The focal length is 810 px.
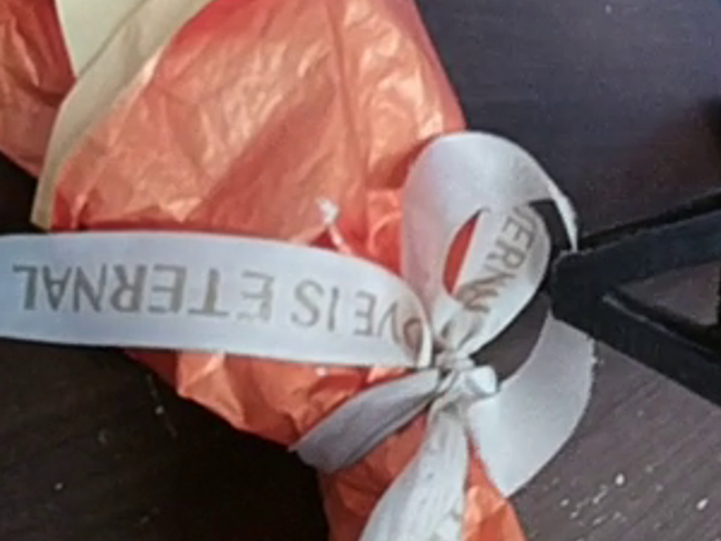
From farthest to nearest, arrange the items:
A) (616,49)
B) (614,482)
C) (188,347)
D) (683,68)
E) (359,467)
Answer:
1. (683,68)
2. (616,49)
3. (614,482)
4. (359,467)
5. (188,347)

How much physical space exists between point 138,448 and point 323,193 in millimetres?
82

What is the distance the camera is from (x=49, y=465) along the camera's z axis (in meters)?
0.182

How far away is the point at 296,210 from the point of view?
0.176 metres

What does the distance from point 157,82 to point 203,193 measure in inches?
1.08

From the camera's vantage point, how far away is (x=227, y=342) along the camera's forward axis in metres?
0.164

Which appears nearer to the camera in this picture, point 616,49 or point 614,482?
point 614,482

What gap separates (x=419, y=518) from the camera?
0.155 meters

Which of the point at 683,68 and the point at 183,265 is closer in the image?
the point at 183,265

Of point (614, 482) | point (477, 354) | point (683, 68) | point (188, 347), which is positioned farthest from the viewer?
point (683, 68)

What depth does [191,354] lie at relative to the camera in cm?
17.9

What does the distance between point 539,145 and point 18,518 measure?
0.272 m

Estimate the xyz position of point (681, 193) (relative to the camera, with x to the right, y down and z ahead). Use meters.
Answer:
(0.182, -0.041, 0.432)

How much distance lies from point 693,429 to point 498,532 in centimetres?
21.9

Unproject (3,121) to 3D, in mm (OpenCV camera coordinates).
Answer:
(-93, -38, 194)

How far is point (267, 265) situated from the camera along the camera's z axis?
17.0 cm

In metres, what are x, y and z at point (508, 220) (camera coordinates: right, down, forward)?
(0.041, -0.014, 0.220)

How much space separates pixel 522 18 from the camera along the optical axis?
15.64 inches

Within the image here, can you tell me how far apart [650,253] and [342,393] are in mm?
85

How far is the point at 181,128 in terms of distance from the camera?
0.584 ft

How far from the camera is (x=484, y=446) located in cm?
19.7

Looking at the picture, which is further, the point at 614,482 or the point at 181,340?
the point at 614,482

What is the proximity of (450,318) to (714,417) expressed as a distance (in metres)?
0.236
